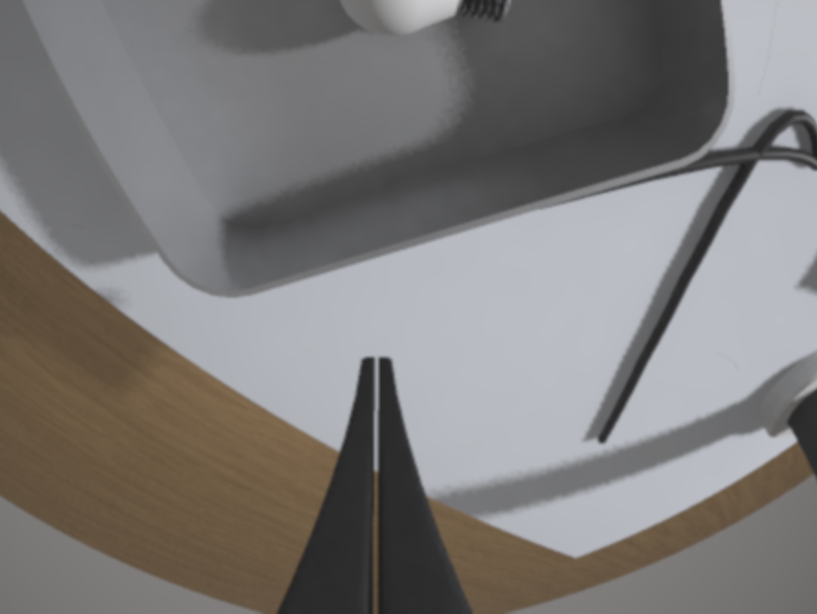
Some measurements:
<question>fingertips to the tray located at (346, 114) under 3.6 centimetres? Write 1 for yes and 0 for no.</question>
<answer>0</answer>
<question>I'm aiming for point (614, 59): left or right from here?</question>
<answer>right</answer>
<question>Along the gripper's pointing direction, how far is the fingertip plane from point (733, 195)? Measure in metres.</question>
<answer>about 0.056 metres</answer>
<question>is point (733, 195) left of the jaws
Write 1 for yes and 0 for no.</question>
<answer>0</answer>
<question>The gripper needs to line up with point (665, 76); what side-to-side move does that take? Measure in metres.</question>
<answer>0.101 metres right</answer>
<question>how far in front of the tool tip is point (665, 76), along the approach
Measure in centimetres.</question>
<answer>about 5.7 centimetres</answer>
